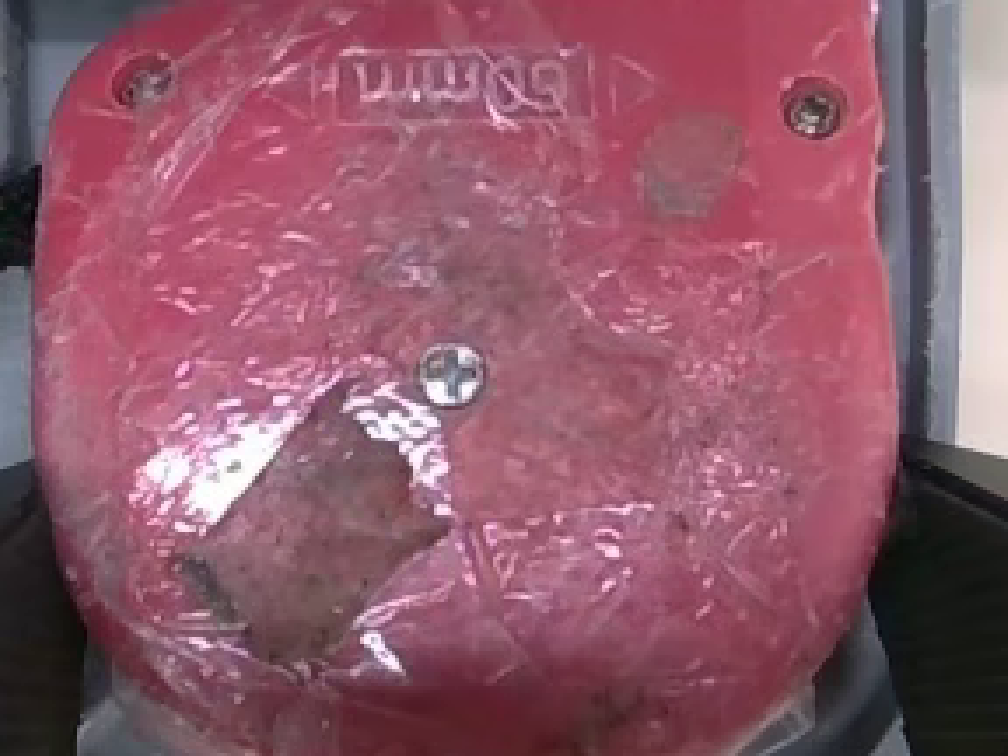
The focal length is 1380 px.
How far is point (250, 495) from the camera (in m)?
0.088
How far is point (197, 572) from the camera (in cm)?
8.8
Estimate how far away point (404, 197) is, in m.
0.090
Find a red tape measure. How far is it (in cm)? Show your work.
Location: (456, 421)
Opposite edges: (34, 415), (894, 372)
Apparent size = √((894 − 34)² + (415 − 372)²) = 861 px
Physical size ≈ 5.7 cm
Distance from the camera = focal length × physical size ÷ apparent size = 1380 × 5.7 ÷ 861 = 9.1 cm
